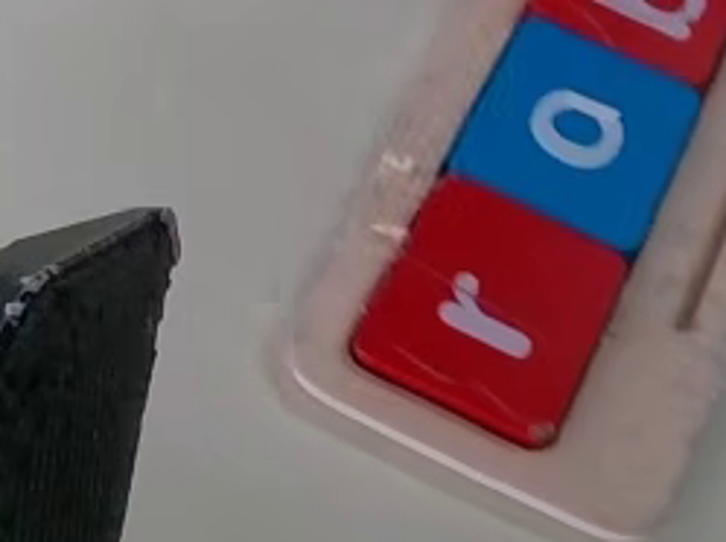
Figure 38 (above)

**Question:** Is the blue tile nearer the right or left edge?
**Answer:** right

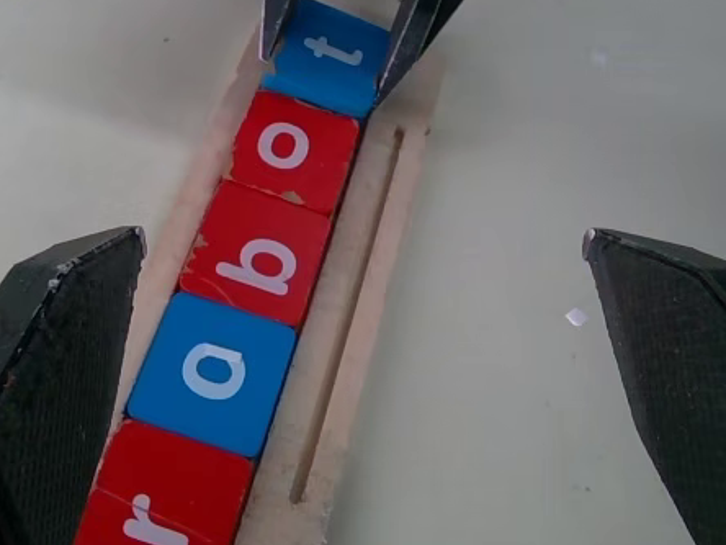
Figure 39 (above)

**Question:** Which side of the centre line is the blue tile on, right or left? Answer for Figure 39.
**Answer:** left

